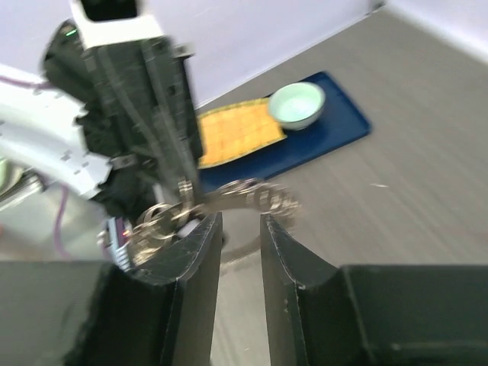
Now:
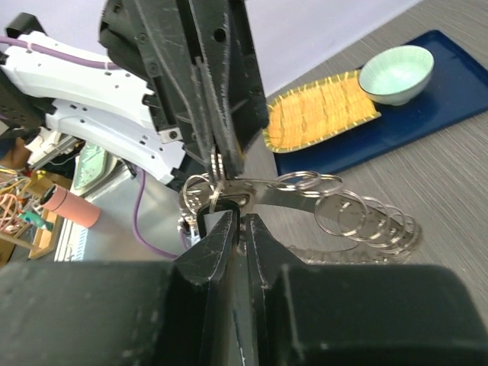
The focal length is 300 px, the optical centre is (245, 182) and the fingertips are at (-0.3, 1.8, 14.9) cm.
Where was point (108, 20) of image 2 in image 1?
[52, 52]
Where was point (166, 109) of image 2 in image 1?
[120, 140]
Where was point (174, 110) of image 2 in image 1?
[131, 142]
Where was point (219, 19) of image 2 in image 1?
[172, 79]
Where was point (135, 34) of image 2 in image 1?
[96, 80]
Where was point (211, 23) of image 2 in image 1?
[167, 82]
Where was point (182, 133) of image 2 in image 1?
[136, 161]
